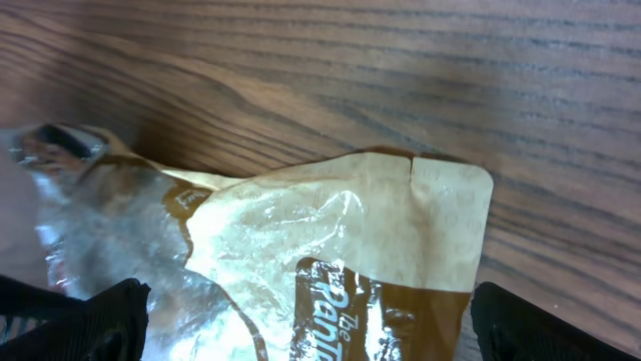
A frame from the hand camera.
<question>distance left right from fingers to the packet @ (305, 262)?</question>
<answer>Left 0.5 cm</answer>
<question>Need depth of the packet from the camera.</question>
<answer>Approx. 13.0 cm</answer>
